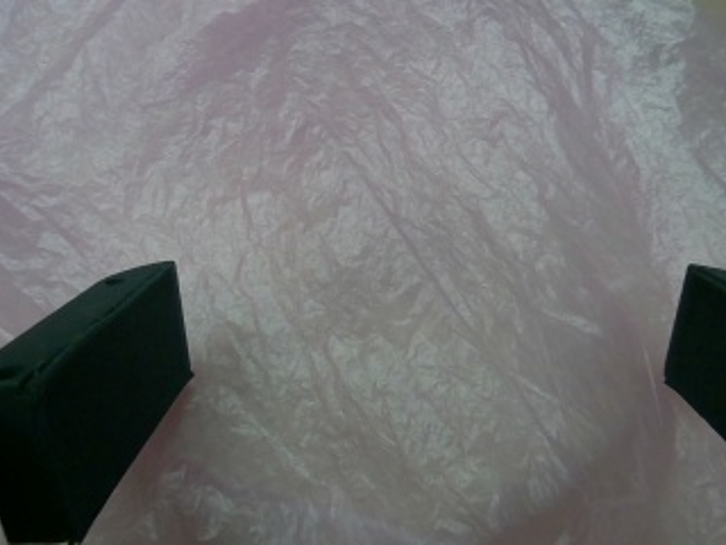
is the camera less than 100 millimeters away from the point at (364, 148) No.
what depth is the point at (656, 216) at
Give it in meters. Its depth is about 0.142 meters.
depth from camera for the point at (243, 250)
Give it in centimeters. Its depth is about 14.0 centimeters.
